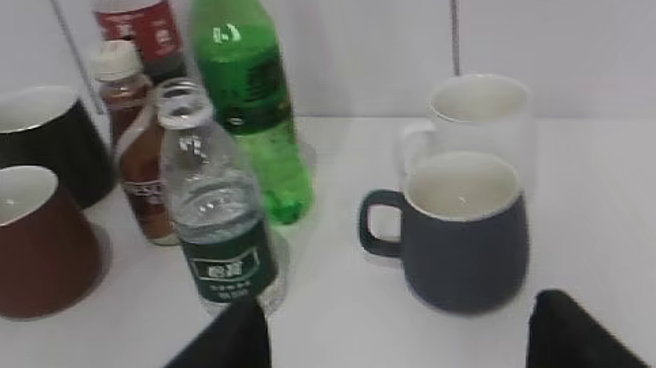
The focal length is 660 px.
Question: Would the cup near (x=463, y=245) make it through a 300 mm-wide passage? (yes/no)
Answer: Yes

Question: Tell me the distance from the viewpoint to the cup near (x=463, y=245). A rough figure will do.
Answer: I'd estimate 40 cm.

